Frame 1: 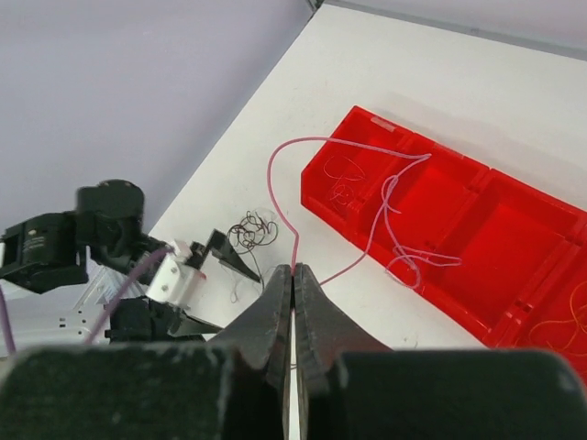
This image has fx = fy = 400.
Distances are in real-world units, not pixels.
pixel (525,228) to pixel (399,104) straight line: 30.2 cm.
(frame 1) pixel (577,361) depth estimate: 42.9 cm.
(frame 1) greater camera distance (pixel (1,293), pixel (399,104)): Pixel (399,104).
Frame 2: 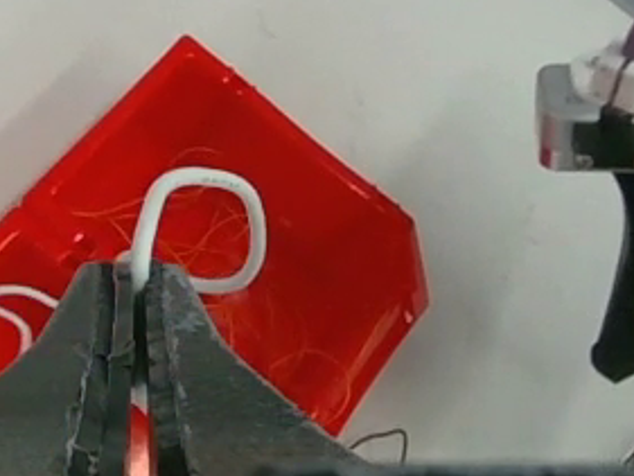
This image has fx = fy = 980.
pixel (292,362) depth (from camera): 48.9 cm.
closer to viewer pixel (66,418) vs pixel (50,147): Pixel (66,418).
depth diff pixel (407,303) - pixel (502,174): -11.0 cm.
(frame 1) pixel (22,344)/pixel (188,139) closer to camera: Pixel (22,344).
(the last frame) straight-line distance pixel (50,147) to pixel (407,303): 19.8 cm.
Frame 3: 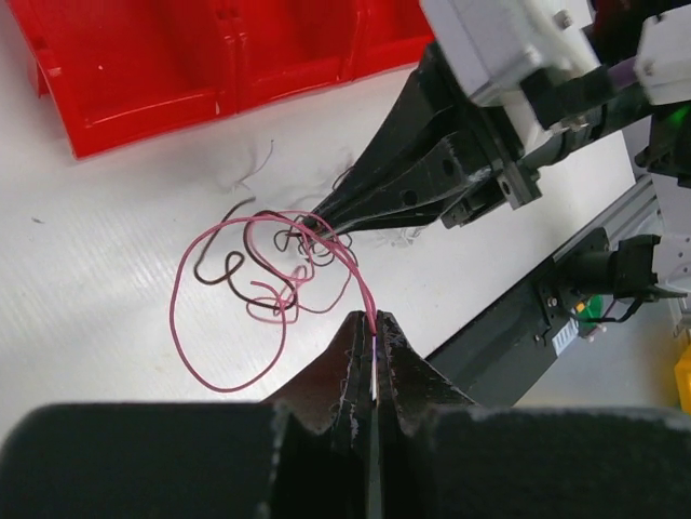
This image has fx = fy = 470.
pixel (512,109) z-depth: 18.2 cm.
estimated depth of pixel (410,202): 23.1 cm.
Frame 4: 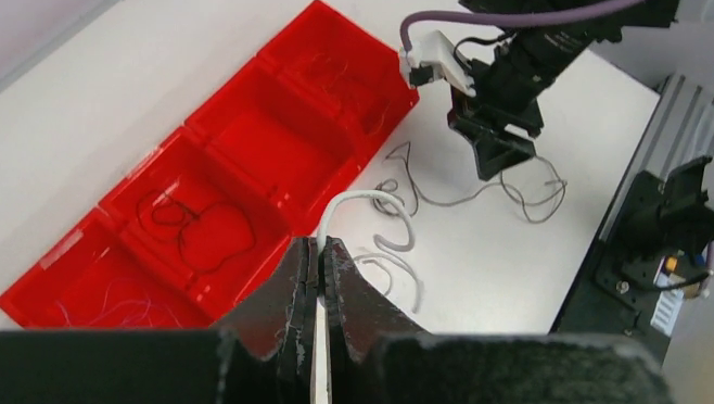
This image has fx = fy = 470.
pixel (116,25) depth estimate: 60.6 cm.
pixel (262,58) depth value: 53.7 cm.
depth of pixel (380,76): 60.8 cm.
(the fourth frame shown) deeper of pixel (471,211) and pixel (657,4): Pixel (471,211).
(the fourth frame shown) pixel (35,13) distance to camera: 54.6 cm.
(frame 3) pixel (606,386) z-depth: 70.5 cm.
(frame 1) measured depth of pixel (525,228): 50.8 cm.
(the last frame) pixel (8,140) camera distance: 52.5 cm.
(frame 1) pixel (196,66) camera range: 85.0 cm.
